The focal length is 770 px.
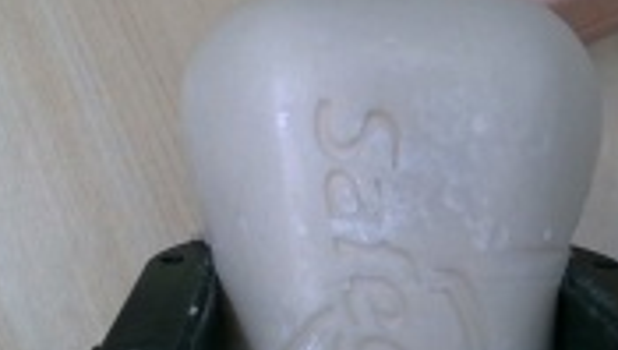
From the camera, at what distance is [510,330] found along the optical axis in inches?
2.66

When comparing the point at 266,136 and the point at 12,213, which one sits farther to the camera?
the point at 12,213

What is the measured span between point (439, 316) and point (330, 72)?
0.023 metres

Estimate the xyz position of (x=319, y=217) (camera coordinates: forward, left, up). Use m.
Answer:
(0.067, -0.001, -0.004)

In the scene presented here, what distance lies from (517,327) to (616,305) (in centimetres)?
1.4

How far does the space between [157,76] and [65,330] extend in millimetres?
61

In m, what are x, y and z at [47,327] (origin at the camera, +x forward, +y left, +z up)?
(0.164, 0.057, -0.033)

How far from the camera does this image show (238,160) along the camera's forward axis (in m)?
0.072

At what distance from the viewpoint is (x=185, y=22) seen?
18.0 cm

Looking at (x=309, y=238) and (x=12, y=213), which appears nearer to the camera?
(x=309, y=238)

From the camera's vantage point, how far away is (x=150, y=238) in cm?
16.8

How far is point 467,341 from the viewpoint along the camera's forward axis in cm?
6.6

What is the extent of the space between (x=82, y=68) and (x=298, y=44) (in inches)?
4.72

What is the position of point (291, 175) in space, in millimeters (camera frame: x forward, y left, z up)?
(68, 2, 0)

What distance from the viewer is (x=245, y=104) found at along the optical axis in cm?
7.1

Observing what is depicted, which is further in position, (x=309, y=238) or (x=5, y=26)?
(x=5, y=26)

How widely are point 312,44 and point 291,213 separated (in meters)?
0.015

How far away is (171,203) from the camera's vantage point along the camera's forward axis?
0.170 meters

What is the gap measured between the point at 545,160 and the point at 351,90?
1.8 centimetres

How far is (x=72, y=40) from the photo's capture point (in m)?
0.180

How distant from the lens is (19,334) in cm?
16.4
